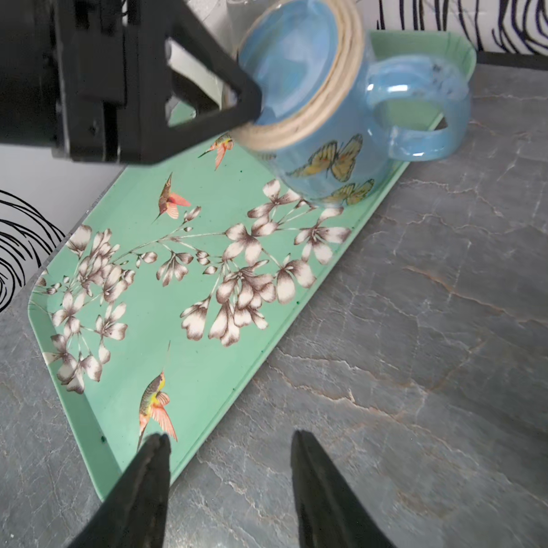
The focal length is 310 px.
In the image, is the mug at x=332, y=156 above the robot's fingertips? yes
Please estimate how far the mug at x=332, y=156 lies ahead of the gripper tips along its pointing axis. 12.5 centimeters
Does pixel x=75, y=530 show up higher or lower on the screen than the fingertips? lower
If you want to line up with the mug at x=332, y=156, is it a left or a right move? right
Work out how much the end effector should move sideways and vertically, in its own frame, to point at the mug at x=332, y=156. 6.2 centimeters right; 6.3 centimeters up
